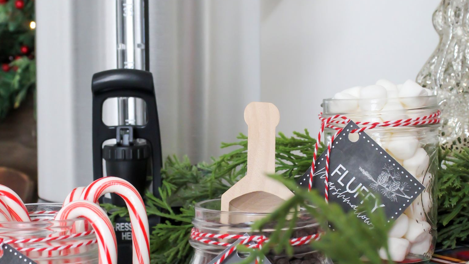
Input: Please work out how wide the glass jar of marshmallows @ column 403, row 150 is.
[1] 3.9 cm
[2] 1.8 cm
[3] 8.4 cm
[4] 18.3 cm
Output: 3
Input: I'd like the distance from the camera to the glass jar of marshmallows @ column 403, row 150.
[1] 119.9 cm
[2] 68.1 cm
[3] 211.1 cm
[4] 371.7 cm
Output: 2
